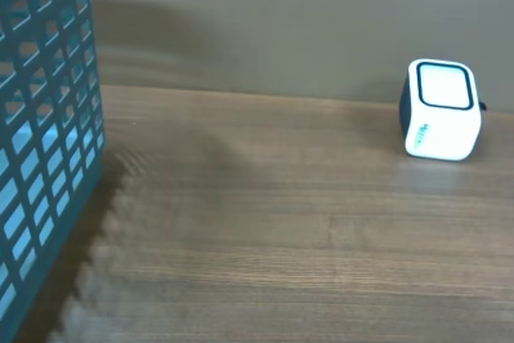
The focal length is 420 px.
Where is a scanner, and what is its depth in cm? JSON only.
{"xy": [442, 108], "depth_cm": 52.4}
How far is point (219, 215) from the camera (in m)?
0.449
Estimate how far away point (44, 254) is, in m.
0.347
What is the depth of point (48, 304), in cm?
35.4
